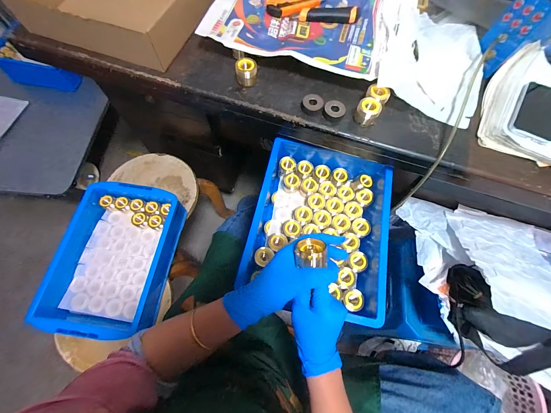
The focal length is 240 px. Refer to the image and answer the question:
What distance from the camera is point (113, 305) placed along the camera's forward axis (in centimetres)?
59.4

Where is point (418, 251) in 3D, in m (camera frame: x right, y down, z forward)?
(0.350, 0.109, 0.597)

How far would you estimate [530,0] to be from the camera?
41.4 centimetres

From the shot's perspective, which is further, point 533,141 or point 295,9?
point 295,9

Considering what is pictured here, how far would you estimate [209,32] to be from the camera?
0.489 metres

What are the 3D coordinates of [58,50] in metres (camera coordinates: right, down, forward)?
(-0.457, -0.329, 0.514)

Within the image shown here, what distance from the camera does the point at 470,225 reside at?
0.599m

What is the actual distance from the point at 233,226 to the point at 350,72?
446 mm

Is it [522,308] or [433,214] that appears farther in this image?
[433,214]

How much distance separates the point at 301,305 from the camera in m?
0.329

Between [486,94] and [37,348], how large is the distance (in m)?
1.736

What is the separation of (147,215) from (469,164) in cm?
73.3

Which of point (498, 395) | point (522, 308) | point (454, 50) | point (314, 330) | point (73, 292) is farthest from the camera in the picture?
point (498, 395)

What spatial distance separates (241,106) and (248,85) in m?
0.052

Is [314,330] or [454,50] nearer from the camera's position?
[314,330]

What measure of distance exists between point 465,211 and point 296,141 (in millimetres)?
481

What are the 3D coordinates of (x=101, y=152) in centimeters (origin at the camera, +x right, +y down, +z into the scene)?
(-85.1, -26.4, 119.0)

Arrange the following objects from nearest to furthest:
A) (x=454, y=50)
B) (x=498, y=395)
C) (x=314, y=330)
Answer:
(x=314, y=330)
(x=454, y=50)
(x=498, y=395)

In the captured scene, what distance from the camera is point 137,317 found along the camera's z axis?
53.3 centimetres

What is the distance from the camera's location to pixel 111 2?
0.618 metres

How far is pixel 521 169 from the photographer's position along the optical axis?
445 millimetres

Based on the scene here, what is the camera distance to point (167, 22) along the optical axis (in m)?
0.451

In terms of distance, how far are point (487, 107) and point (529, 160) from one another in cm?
12.8
